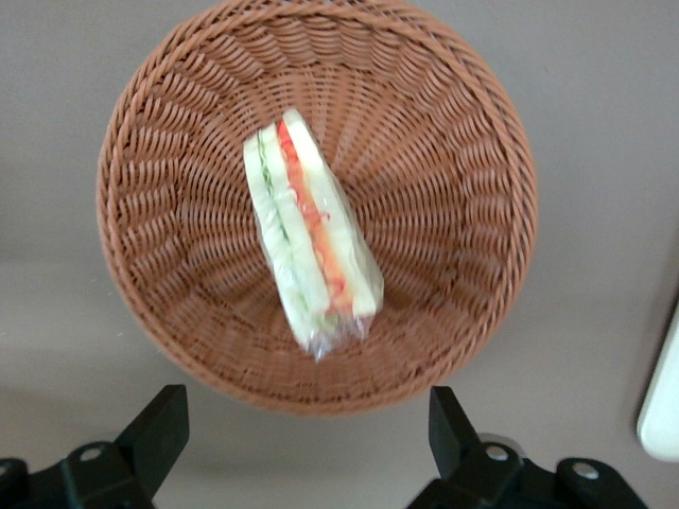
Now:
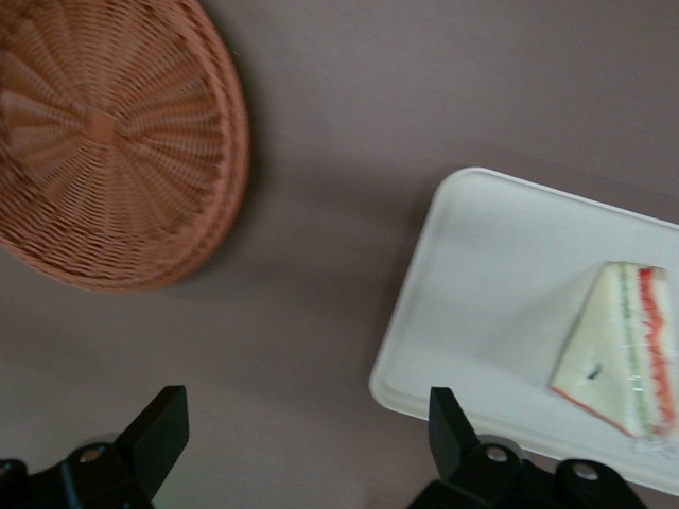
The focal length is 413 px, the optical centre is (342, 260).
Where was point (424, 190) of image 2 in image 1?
out of view
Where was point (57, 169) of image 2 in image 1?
[257, 280]
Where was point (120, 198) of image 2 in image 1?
hidden
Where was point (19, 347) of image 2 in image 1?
[210, 489]
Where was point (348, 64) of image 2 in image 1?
[604, 88]
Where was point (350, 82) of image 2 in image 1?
[606, 108]
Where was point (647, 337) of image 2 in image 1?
out of view
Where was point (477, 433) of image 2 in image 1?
on the gripper
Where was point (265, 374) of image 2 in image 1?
hidden
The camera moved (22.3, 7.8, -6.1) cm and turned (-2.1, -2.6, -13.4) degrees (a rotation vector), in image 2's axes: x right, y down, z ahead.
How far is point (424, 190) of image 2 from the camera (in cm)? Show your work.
Match in image 1: out of view, so can't triangulate
Depth ≈ 37.1 cm
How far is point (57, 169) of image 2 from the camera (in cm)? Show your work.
Match in image 1: (257, 280)
Lens distortion: small
With the camera's turn undone = (257, 280) rotated by (2.1, 2.6, 13.4) degrees = (276, 247)
Parallax in x = 276 - 57 = 219 px
Pixels from centre = 276 - 342 = -66 px
Depth = (focal length * move right - pixels from centre * move ahead) / parallax = (413 * 22.3 - (-66) * (-6.1)) / 219 = (9209.9 - 402.6) / 219 = 8807.3 / 219 = 40.2 cm
